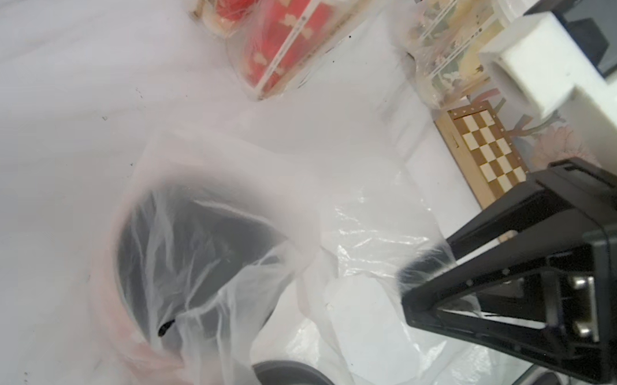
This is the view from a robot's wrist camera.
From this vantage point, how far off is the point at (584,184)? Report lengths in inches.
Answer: 7.5 inches, roughly.
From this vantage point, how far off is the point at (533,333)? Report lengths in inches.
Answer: 7.1 inches, roughly.
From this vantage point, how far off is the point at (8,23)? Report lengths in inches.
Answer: 13.9 inches, roughly.
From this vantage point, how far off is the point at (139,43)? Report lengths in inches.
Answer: 16.6 inches, roughly.
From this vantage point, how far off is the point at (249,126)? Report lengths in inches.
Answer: 18.0 inches, roughly.
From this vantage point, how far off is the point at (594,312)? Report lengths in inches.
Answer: 6.1 inches, roughly.
